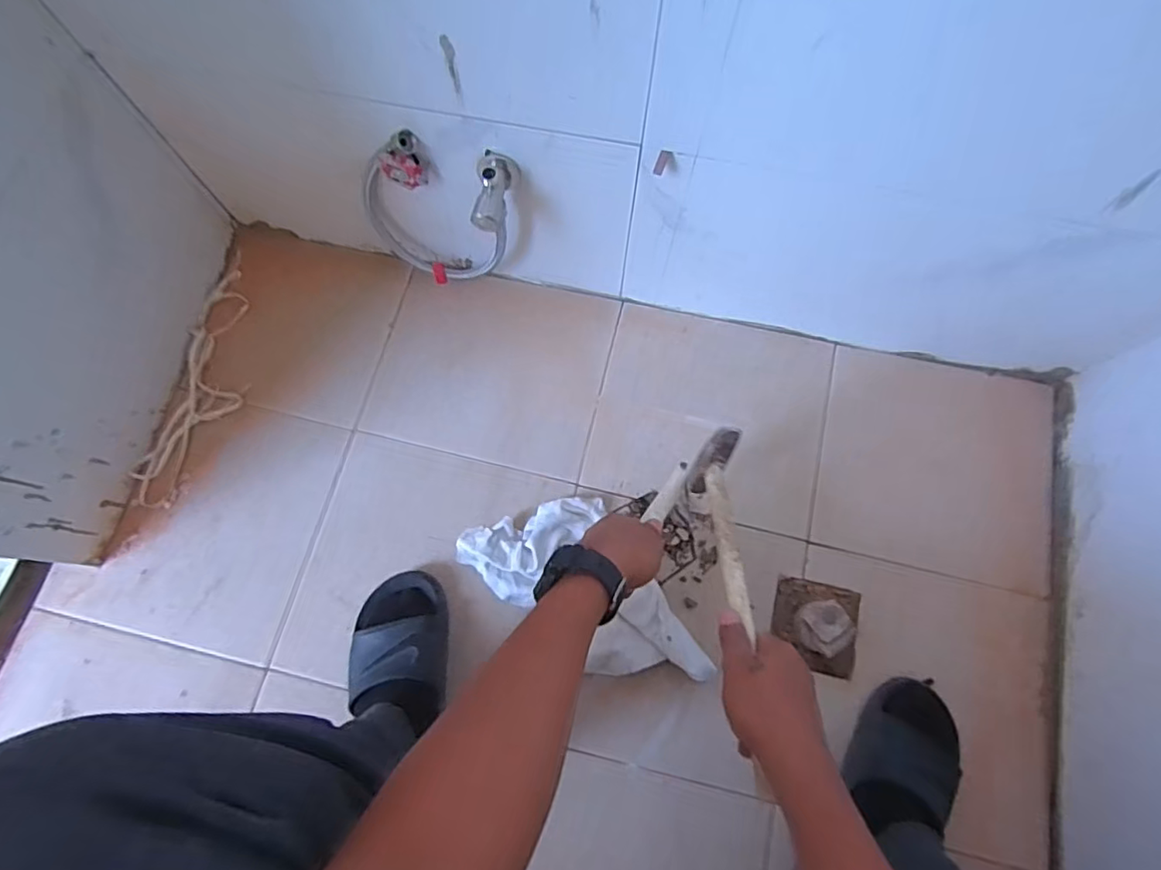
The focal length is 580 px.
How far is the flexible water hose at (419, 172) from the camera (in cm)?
69.6
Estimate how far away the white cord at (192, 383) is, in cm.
77.0
